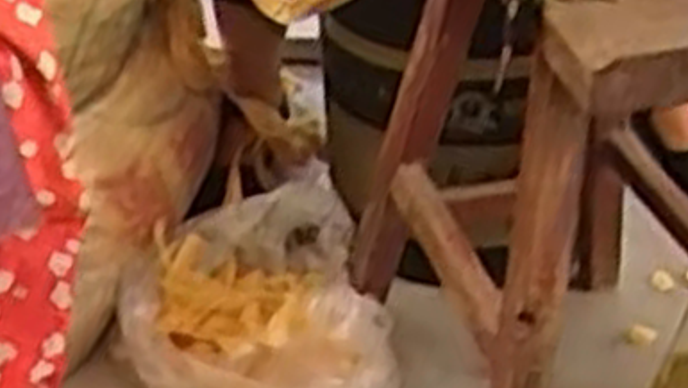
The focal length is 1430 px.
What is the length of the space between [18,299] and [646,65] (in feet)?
2.027

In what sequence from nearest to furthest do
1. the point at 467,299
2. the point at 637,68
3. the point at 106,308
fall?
the point at 637,68
the point at 467,299
the point at 106,308

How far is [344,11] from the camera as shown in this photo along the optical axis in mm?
1250

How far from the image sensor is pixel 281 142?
4.851 ft

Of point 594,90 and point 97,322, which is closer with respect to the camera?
point 594,90

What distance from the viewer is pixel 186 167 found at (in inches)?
54.65

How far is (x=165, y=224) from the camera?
1.299 m

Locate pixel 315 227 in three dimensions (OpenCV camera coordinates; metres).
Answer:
(-0.027, 0.032, 1.355)

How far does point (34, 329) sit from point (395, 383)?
0.308 metres

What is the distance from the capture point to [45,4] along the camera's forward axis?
116.6 cm

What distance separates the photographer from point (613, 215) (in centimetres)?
134.1

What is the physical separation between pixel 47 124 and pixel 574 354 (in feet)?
1.756

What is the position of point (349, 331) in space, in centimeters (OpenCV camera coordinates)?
(0.4, 11.2, 117.0)

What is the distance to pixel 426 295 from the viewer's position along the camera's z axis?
54.74 inches

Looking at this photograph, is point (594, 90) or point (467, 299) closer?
point (594, 90)

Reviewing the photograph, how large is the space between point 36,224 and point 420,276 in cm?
40.7

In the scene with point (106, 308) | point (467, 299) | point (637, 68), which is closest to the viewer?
point (637, 68)

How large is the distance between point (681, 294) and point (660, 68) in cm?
58.7

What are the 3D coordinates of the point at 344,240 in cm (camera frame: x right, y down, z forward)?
(0.0, 4.3, 134.1)

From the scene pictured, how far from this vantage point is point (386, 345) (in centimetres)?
121.1

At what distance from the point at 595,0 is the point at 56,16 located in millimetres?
488

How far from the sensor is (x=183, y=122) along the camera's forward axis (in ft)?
4.428

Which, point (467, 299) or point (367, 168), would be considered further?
point (367, 168)
